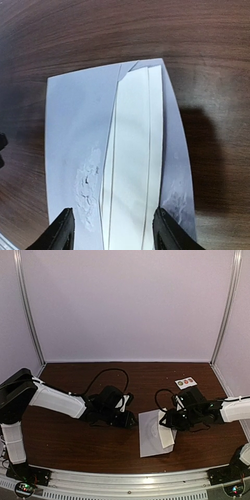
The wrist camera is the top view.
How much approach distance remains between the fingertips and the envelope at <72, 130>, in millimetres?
86mm
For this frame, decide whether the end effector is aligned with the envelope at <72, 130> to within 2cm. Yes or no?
No
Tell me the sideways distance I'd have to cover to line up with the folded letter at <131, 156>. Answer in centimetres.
Right 1.4cm
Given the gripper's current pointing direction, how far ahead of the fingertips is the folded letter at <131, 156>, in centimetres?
4.8cm
